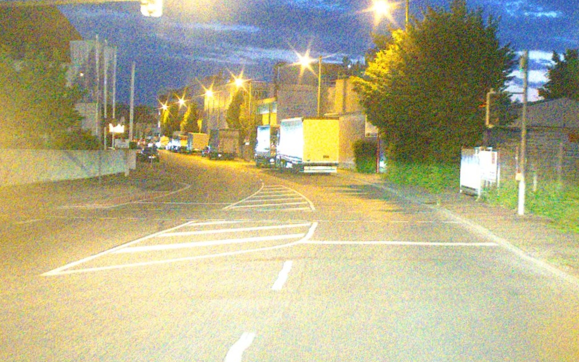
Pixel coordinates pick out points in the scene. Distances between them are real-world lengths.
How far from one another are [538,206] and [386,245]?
8.39m

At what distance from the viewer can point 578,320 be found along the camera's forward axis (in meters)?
8.91

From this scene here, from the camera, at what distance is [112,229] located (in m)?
20.7

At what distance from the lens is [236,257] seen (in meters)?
14.9

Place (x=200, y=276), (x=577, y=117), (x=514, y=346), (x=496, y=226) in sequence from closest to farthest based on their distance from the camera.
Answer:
1. (x=514, y=346)
2. (x=200, y=276)
3. (x=496, y=226)
4. (x=577, y=117)

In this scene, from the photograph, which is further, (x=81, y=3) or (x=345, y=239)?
(x=81, y=3)

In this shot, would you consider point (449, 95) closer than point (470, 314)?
No

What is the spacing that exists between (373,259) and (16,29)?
198 feet

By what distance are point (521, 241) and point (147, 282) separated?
8.01 metres

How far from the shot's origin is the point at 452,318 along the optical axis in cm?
907

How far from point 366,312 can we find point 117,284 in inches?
141

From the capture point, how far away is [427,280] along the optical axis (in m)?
12.1

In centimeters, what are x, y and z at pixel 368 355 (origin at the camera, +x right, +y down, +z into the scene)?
(64, 135, 731)

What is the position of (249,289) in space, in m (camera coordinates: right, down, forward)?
(-0.49, 1.28, 11.20)

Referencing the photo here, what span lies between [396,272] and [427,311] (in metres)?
3.50

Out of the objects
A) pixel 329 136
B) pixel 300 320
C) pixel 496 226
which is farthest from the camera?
pixel 329 136

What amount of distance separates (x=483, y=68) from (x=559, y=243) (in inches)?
846

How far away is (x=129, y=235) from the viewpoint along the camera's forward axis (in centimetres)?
1898

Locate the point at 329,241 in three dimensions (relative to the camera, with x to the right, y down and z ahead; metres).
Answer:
(0.81, 1.15, 17.94)

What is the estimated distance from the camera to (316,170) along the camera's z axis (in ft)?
209

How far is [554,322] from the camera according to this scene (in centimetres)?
889

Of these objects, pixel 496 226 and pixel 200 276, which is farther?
pixel 496 226

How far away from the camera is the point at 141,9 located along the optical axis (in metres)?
24.6
